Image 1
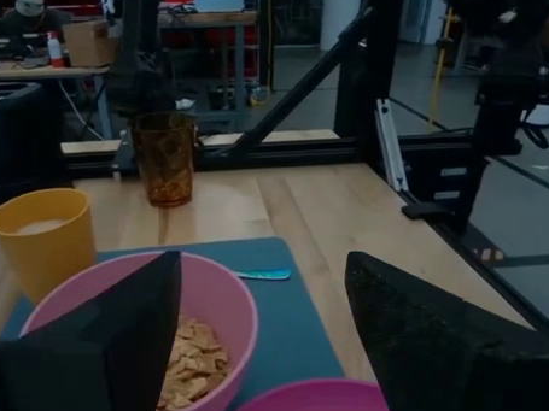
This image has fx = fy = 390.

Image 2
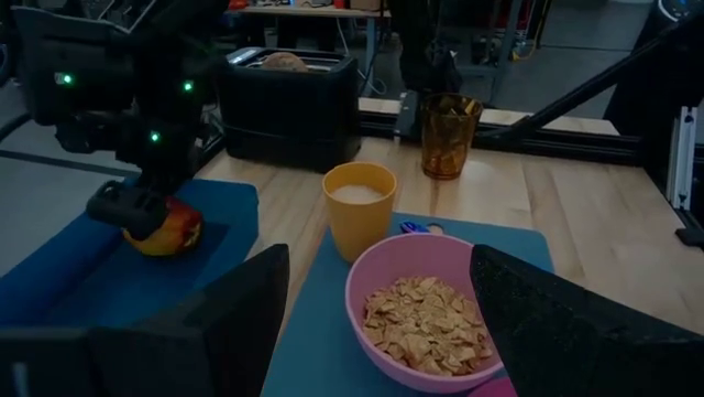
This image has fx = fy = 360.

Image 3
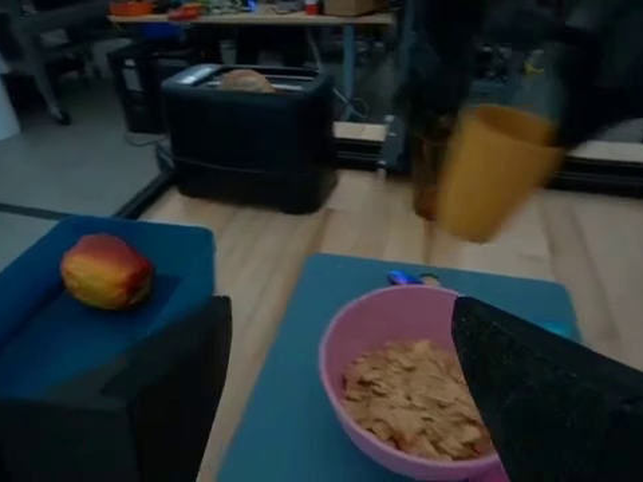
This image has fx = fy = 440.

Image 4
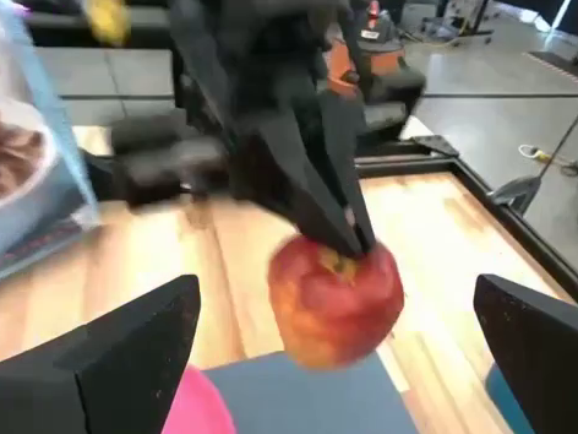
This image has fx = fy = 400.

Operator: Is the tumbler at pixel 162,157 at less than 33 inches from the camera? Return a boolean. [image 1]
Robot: true
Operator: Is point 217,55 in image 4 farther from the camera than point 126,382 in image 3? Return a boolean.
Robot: true
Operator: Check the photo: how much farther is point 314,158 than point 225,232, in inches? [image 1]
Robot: 7.8 inches
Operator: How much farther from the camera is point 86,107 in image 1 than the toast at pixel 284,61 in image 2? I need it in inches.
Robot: 103.0 inches
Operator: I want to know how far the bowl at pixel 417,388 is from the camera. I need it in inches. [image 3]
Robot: 12.6 inches
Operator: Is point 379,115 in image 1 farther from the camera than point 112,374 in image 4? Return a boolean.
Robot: true
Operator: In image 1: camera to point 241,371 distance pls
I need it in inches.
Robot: 8.9 inches
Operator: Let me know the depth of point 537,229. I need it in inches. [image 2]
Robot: 19.0 inches
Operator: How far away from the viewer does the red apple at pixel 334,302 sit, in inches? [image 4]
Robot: 6.7 inches
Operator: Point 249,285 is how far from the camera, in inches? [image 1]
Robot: 15.7 inches
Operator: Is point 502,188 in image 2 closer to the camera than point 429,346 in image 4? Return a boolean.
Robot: false
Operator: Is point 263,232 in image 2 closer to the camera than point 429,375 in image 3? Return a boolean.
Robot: false
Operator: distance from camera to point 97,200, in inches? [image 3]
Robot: 96.9 inches
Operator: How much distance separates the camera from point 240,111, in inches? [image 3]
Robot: 21.4 inches
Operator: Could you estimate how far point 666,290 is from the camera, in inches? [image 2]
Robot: 15.7 inches
